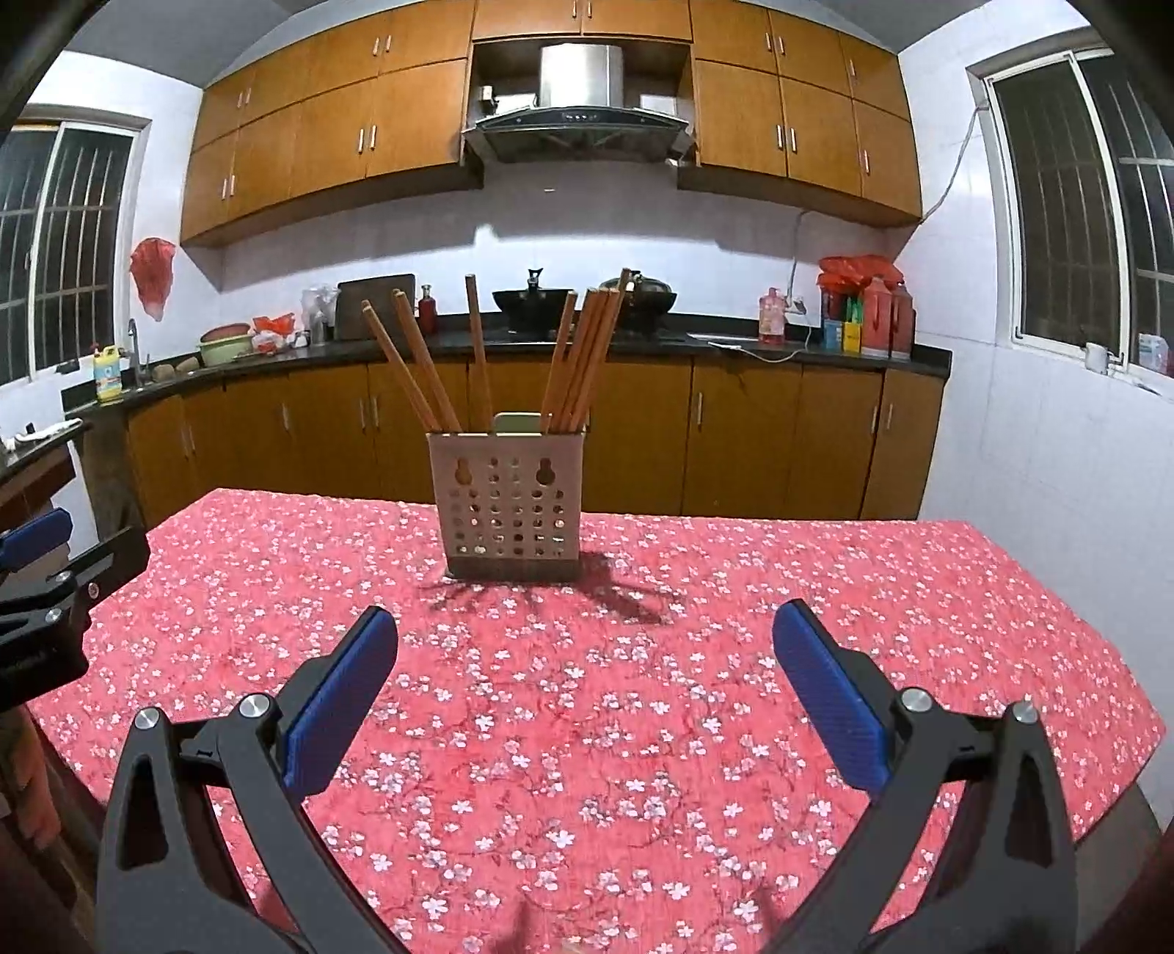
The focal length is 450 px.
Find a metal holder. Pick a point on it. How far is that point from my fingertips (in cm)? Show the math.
Where the fingertips would meet: pixel (589, 601), depth ≈ 12.9 cm
Metal holder: pixel (511, 485), depth ≈ 37.6 cm
Forward = object depth - fingertip depth = 37.6 - 12.9 = 24.7 cm
Right of the fingertips ≈ -6.3 cm
Down from the fingertips ≈ -2.9 cm
Total distance = √(forward² + right² + down²) = √(24.7² + (-6.3)² + (-2.9)²) = 25.7 cm
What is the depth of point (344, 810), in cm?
17.3
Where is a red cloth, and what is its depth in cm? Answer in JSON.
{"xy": [605, 750], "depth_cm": 23.7}
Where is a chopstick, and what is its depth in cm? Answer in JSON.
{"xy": [401, 372], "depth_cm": 33.2}
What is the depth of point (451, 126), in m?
1.30
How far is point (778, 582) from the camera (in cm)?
41.0
